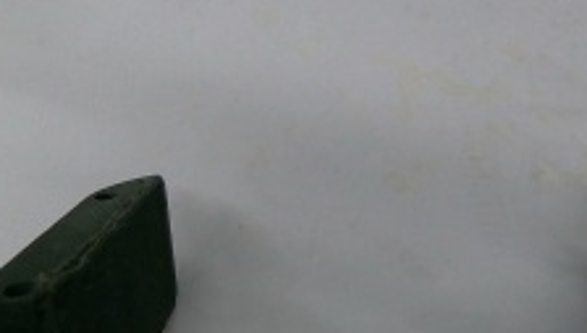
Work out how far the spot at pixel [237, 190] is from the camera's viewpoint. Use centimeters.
I'd say 11.4 centimeters.
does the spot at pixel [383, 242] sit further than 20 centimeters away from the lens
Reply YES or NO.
NO
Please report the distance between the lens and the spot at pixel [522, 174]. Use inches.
Estimated at 4.4 inches.
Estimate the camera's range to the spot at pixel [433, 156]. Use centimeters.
Estimated at 11.4 centimeters.
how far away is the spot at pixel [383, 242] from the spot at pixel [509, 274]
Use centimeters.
It's about 2.4 centimeters.
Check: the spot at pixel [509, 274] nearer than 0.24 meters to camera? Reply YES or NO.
YES
